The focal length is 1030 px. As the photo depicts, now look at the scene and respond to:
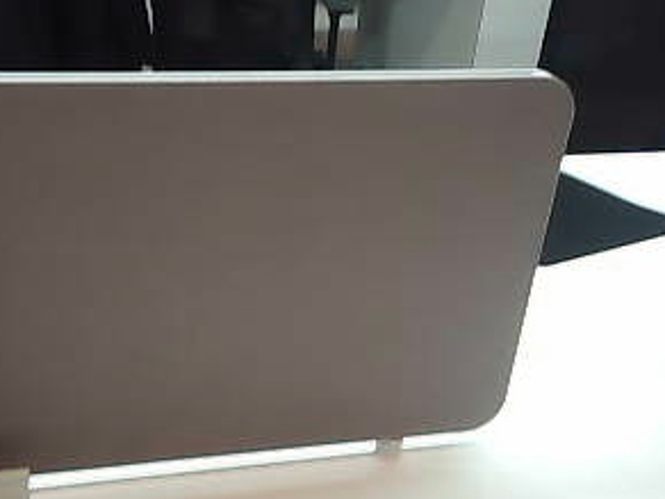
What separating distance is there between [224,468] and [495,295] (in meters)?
0.28

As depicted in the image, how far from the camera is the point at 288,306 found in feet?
2.67

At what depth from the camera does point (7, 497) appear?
0.77 m

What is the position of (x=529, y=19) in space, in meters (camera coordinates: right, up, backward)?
(0.814, 0.956, -4.486)

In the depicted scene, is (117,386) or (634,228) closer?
(117,386)

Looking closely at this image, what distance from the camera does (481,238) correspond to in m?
0.84

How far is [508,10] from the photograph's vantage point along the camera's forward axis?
4445 mm

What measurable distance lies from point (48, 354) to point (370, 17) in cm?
470.5

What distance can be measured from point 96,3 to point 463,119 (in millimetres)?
2186

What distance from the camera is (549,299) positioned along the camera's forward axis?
126.2 centimetres

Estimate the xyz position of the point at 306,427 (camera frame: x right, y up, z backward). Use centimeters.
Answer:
(-2.2, -15.2, -87.8)

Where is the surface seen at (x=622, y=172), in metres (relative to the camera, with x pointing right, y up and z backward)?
(0.459, 0.121, -1.708)

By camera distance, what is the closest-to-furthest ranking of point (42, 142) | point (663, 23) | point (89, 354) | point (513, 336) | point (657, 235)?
1. point (42, 142)
2. point (89, 354)
3. point (513, 336)
4. point (657, 235)
5. point (663, 23)

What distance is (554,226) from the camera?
147.3 centimetres

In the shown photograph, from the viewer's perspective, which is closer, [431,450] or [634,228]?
[431,450]

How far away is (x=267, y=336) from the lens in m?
0.82

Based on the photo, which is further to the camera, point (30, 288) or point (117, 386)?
point (117, 386)

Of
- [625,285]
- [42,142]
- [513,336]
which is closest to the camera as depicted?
[42,142]

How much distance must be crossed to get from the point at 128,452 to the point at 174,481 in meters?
0.06

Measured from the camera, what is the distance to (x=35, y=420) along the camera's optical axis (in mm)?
787

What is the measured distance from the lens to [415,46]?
4.91 m

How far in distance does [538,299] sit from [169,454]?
1.879 feet

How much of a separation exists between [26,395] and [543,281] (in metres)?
0.72
